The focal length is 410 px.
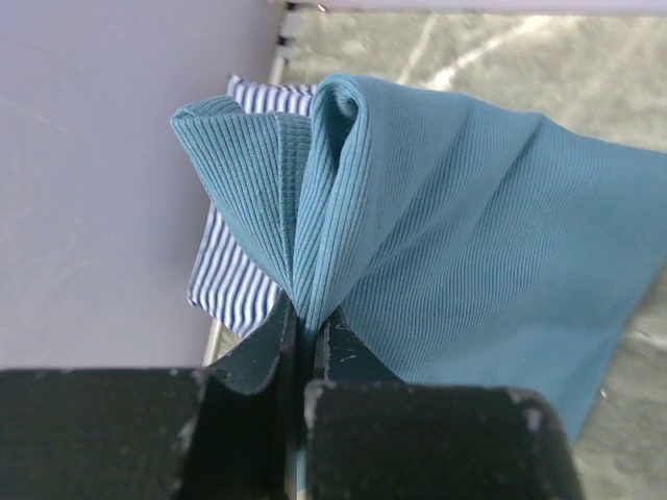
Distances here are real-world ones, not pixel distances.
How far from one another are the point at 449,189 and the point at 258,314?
20.0 centimetres

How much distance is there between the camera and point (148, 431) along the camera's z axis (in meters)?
0.031

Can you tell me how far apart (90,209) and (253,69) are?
0.186 meters

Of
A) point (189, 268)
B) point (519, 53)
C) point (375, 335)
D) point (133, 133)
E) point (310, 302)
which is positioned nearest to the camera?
point (310, 302)

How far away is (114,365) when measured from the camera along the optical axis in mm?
352

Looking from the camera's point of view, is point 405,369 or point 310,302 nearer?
point 310,302

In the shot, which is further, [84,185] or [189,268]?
[189,268]

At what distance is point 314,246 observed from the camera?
112mm

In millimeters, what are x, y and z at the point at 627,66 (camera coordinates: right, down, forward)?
(154, -97, 210)

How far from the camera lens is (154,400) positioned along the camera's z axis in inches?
1.26

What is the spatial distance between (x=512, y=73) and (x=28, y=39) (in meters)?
0.286

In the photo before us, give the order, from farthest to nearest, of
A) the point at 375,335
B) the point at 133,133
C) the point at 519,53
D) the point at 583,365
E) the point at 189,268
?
the point at 189,268 > the point at 133,133 > the point at 519,53 > the point at 583,365 > the point at 375,335

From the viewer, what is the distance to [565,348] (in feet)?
0.670

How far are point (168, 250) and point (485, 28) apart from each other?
296 millimetres

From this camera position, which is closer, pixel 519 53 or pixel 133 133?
pixel 519 53

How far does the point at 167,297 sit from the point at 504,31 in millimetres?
335

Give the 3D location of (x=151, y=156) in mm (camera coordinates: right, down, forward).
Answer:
(-142, -75, 319)

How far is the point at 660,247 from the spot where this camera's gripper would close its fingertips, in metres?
0.171

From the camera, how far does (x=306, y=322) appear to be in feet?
0.359

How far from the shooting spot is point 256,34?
0.359 metres

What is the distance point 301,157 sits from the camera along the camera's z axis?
11.8 centimetres

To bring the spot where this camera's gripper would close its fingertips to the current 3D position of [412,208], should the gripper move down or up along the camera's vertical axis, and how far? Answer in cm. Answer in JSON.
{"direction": "up", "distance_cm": 3.3}

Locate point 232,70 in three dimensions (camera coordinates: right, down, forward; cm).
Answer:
(-8.6, -15.8, 35.2)

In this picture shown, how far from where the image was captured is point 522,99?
23.7cm

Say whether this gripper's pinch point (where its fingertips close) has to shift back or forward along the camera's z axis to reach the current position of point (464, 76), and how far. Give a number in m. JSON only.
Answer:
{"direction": "forward", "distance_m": 0.106}

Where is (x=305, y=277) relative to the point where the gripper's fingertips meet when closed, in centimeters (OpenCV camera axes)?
(-0.1, -1.1, -3.6)

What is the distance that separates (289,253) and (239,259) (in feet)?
0.687
